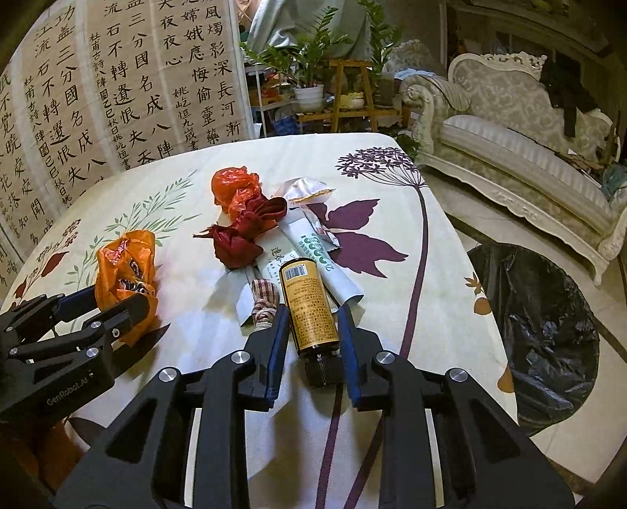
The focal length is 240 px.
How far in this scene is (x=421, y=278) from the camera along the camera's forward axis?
158 millimetres

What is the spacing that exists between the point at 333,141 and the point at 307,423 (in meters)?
0.381

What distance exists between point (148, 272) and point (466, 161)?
5.226 feet

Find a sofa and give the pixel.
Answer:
[529, 149]

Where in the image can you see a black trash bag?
[549,325]

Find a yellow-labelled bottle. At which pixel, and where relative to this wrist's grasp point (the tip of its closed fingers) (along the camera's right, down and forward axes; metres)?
(310,305), offset (-0.003, -0.009, -0.006)

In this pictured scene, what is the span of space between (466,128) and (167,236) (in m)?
1.519

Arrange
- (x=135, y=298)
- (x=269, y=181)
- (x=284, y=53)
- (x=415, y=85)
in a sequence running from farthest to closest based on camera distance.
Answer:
(x=415, y=85) → (x=284, y=53) → (x=269, y=181) → (x=135, y=298)

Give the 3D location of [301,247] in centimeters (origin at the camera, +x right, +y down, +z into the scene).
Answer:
(-0.9, -0.4, 16.9)

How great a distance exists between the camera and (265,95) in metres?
1.143

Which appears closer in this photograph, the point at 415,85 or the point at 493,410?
the point at 493,410

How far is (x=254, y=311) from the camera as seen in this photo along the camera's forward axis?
0.433 ft

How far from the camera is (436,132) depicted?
1.246 m

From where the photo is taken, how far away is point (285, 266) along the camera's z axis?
138 millimetres

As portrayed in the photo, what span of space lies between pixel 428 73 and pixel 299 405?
291.7 centimetres

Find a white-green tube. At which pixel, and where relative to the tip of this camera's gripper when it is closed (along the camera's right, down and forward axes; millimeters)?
(314, 243), offset (-1, -43, 40)

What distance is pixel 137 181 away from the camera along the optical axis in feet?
1.177

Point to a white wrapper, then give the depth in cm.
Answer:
(306, 192), 20.4 cm

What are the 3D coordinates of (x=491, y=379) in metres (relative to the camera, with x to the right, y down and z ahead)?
(0.104, 0.075, 0.099)

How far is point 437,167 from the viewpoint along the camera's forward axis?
1375 mm

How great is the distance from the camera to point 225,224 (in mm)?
224

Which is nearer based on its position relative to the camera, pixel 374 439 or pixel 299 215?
pixel 374 439
